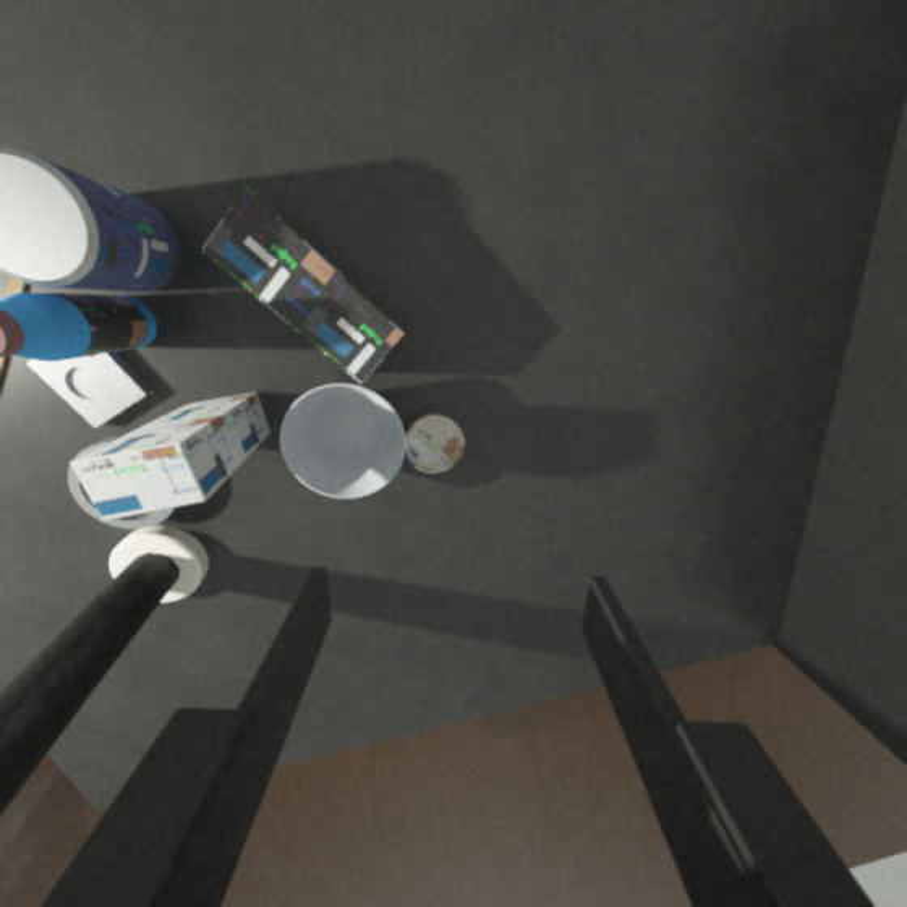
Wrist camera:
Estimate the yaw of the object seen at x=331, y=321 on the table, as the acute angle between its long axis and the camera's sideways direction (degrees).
43
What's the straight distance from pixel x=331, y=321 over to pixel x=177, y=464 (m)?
0.155
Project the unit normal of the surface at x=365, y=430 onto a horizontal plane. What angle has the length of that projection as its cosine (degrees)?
90
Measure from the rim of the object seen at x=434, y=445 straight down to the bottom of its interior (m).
0.016
